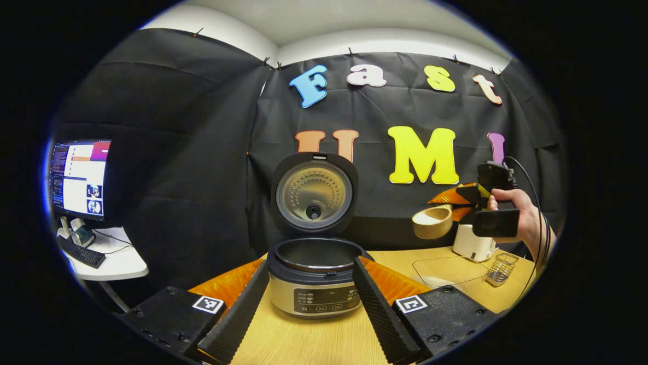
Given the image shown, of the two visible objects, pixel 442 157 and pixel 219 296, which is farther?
pixel 442 157

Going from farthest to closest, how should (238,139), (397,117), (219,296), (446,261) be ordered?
(238,139), (397,117), (446,261), (219,296)

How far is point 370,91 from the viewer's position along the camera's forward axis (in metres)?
0.78

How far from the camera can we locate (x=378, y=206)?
0.72 meters

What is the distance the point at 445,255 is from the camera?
21.59 inches

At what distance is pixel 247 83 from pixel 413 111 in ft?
3.14

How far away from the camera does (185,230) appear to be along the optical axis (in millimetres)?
565

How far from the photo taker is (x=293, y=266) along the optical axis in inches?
9.94

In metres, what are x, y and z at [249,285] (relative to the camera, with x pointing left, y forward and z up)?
(0.049, 0.090, -0.079)

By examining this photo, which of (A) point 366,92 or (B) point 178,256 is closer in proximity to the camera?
(B) point 178,256

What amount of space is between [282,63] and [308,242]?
133.8cm

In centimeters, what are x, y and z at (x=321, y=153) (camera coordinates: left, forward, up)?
(0.5, 38.7, 7.4)

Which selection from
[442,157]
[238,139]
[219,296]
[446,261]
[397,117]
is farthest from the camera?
[238,139]

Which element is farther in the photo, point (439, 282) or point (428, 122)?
point (428, 122)

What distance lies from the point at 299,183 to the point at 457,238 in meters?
0.73

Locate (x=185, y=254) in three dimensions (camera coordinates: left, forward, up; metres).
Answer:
(0.633, 0.536, -0.372)

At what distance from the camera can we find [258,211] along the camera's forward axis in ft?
2.77

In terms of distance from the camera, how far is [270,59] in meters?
0.92

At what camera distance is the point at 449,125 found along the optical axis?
62.6 centimetres

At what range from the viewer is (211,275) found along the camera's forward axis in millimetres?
613

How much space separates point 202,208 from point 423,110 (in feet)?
3.85

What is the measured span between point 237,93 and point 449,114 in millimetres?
1137

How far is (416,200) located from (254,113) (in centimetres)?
100.5
